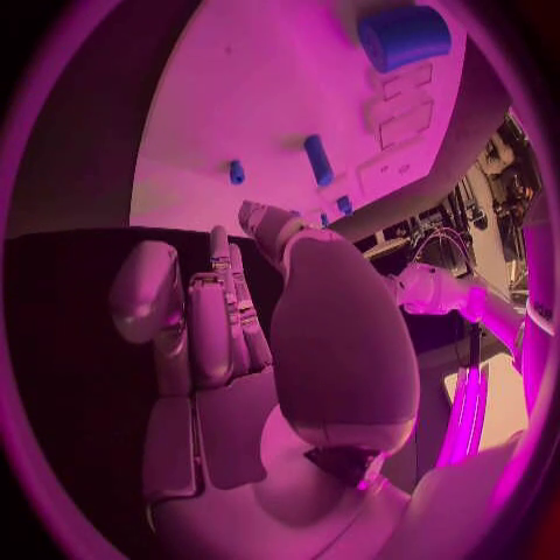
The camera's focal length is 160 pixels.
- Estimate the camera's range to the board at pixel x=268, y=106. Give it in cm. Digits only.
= 9.4
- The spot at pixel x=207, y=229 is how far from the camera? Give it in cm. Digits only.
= 23.4
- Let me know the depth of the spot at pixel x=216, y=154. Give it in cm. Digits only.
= 11.9
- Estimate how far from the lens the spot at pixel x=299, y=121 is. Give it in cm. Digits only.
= 11.2
